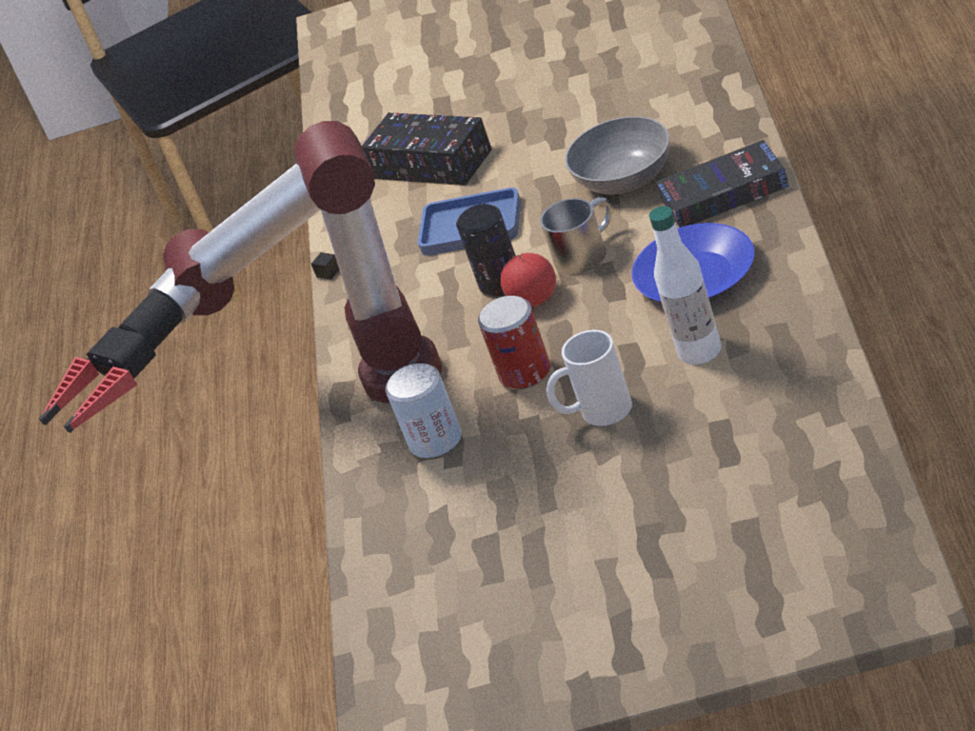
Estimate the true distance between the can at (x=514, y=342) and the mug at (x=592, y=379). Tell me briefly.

That's roughly 0.15 m.

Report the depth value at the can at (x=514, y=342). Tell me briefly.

Around 2.83 m.

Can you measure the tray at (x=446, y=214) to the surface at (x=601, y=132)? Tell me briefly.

~0.27 m

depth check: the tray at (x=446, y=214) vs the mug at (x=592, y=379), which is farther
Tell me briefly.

Probably the tray.

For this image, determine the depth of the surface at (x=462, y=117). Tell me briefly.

It's 3.33 m away.

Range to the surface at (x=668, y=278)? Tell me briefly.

About 2.74 m.

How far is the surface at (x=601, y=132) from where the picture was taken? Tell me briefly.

The surface at (x=601, y=132) sits about 3.23 m away.

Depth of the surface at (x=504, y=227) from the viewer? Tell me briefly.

3.01 m, roughly.

